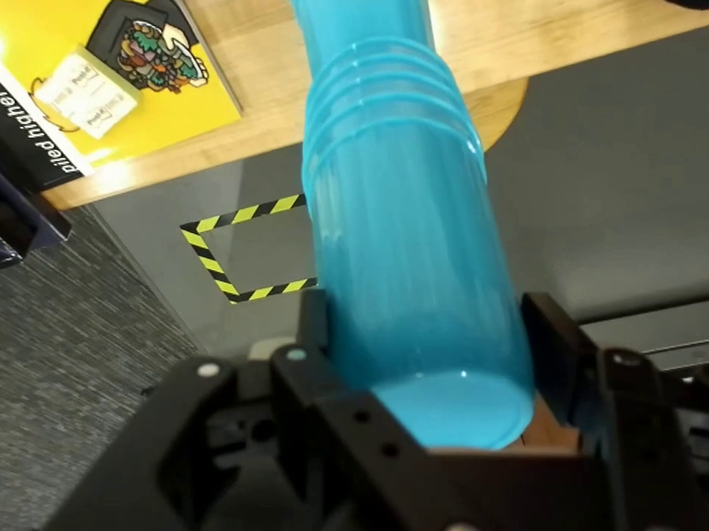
Operator: Which is nearer in depth, the surface at (366, 417) or the wooden tabletop located at (271, 66)?
Robot: surface at (366, 417)
Operator: Distance between the surface at (92, 239) and the wooden tabletop located at (271, 66) please
In meters, please. No need to be exact. Digits only.
Robot: 1.72
Operator: Range to the surface at (26, 224)? In meters, please. No need to be exact. Digits only.
Robot: 0.45
Operator: what's the real distance the surface at (1, 434) to the surface at (136, 291)
In meters, please. No need to be exact. Digits only.
Robot: 1.56
Operator: Tell me which of the surface at (444, 372) and the surface at (136, 291) is more distant from the lens.
Robot: surface at (136, 291)
Operator: Work out whether the surface at (92, 239) or the surface at (151, 332) is the more distant one.
Robot: surface at (151, 332)
Operator: Depth reading at the surface at (1, 434)? In meters, please. No need to be exact. Digits only.
Robot: 2.88
